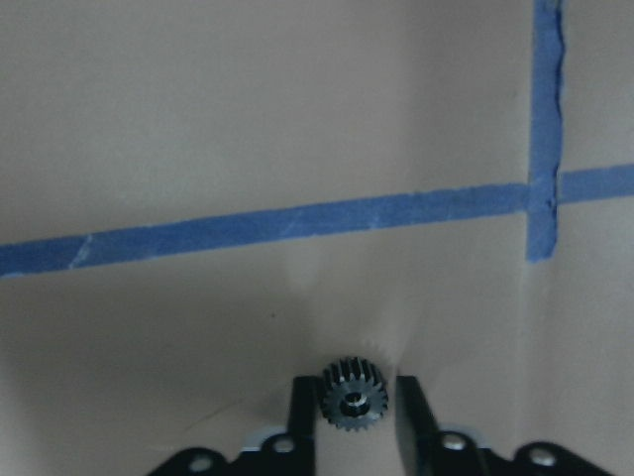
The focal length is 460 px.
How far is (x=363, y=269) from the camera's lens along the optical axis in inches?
5.65

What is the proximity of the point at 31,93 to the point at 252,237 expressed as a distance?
0.070m

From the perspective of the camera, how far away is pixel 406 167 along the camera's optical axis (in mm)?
135

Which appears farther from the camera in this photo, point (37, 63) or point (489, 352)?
point (489, 352)

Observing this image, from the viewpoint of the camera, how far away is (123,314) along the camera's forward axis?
0.468 ft

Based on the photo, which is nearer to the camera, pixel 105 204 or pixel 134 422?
pixel 105 204

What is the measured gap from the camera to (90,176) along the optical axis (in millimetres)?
130

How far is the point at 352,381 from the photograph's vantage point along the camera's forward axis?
145 millimetres

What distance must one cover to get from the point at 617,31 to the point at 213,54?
11.2 cm

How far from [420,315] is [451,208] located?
0.119 feet

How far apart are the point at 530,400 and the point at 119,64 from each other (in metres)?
0.169

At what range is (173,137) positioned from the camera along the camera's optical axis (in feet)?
0.419

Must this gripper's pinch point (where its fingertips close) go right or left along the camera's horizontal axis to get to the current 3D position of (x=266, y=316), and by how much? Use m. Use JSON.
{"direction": "left", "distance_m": 0.029}

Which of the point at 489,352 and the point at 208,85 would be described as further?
the point at 489,352

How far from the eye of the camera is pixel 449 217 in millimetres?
140

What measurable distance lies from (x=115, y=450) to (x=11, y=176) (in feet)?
0.316

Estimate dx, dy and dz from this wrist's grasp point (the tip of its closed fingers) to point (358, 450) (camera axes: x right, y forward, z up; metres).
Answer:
(0.001, 0.004, -0.018)

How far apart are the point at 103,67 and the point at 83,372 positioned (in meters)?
0.094

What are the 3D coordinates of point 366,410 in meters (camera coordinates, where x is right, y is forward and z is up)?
(0.015, 0.149, -0.055)

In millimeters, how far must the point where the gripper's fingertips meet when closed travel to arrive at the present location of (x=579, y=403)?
81

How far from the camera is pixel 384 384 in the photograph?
0.152m

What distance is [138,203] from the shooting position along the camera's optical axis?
0.133 m

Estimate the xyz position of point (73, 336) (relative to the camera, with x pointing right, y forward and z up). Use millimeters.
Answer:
(-77, 144, -30)

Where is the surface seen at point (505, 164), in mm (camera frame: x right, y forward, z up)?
(55, 136, 22)
